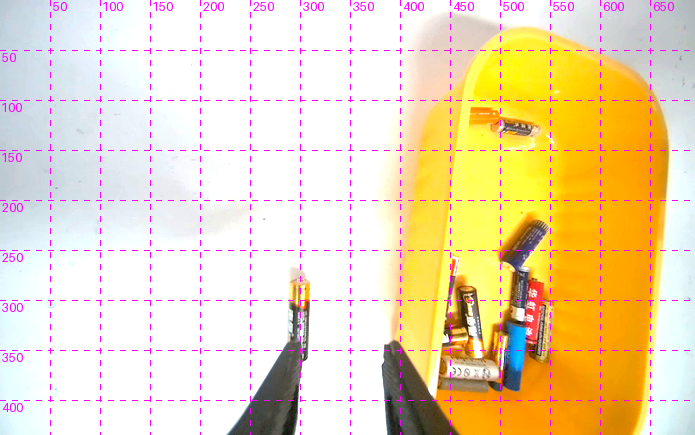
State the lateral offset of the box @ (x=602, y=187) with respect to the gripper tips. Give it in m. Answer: Right by 0.202 meters
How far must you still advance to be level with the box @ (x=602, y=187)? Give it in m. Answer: About 0.116 meters
